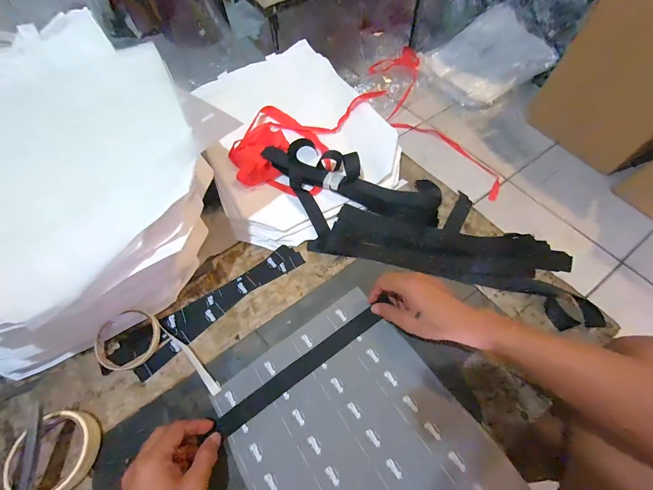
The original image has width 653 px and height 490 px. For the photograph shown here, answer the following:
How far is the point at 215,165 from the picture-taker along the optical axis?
1.782 ft

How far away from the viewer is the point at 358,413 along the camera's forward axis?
0.363m

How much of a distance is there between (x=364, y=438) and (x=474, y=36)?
157.8 cm

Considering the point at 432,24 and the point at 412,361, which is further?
the point at 432,24

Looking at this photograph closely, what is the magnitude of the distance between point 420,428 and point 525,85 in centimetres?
137.8

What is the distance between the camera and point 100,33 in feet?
1.554

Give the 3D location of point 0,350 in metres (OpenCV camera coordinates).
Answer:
(-0.433, 0.139, 0.377)

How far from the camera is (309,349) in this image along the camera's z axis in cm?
40.9

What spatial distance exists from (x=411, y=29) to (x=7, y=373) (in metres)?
1.715

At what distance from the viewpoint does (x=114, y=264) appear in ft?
1.073

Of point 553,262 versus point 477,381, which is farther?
point 553,262

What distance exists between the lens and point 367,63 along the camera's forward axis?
134.5 centimetres

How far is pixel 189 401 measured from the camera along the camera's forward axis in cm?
38.0

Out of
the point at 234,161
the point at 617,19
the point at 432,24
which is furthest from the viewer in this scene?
the point at 432,24

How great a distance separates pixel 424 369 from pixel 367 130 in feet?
1.390

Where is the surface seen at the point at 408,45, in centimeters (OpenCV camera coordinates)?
(38.4, -93.9, 133.8)

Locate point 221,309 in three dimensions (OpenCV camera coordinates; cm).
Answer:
(-16.6, 10.1, 44.7)

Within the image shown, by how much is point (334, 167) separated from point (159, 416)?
0.472 m

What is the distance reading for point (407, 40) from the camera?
1.346 metres

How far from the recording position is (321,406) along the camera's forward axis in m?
0.369

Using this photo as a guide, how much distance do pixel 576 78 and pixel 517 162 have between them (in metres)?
0.368

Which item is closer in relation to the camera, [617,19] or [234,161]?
[234,161]

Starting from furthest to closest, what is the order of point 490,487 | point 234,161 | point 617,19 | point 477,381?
point 617,19 > point 234,161 > point 477,381 > point 490,487
